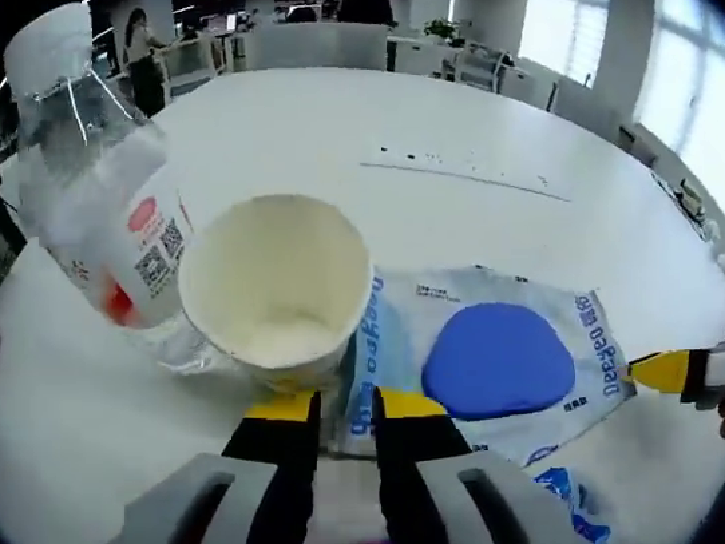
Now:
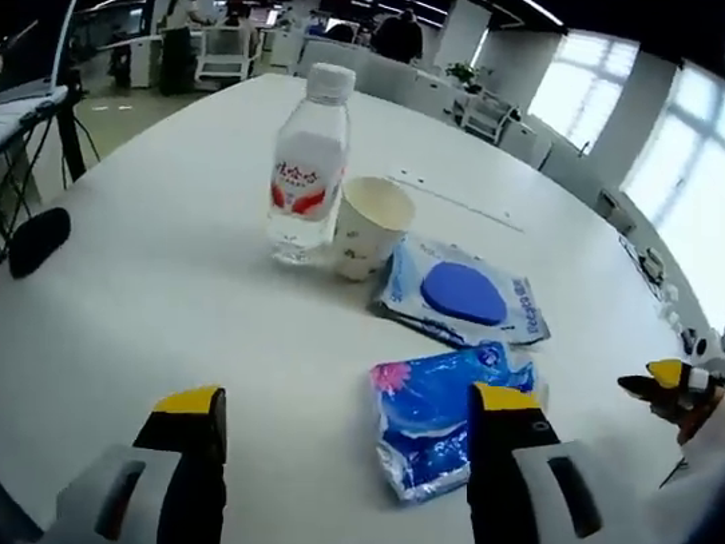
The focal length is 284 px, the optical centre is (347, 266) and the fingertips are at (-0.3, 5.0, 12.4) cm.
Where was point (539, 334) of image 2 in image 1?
[621, 396]
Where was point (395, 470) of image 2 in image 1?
out of view
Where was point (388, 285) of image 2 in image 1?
[349, 405]
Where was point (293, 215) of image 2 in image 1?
[120, 328]
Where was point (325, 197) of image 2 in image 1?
[129, 292]
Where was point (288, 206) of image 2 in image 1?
[106, 316]
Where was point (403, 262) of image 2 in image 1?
[381, 338]
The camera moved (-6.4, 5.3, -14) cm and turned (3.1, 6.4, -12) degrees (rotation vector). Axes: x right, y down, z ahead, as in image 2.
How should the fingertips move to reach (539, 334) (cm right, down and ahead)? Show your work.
Match in image 1: (621, 396)
Lens distortion: too large to triangulate
Depth ≈ 26.3 cm
Right of the camera ≈ 22.1 cm
Down from the camera ≈ 7.8 cm
From the fingertips = (right, down, depth) − fingertips = (22.1, 7.8, 26.3) − (-0.3, 5.0, 12.4) = (22.4, 2.8, 13.9) cm
Is that point where the fingertips would close? no
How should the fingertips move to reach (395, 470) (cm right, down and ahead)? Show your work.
Match in image 1: out of view, so can't triangulate
Depth ≈ 14.0 cm
Right of the camera ≈ 3.0 cm
Down from the camera ≈ 12.6 cm
From the fingertips = (right, down, depth) − fingertips = (3.0, 12.6, 14.0) − (-0.3, 5.0, 12.4) = (3.3, 7.6, 1.6) cm
Is that point where the fingertips would close? no
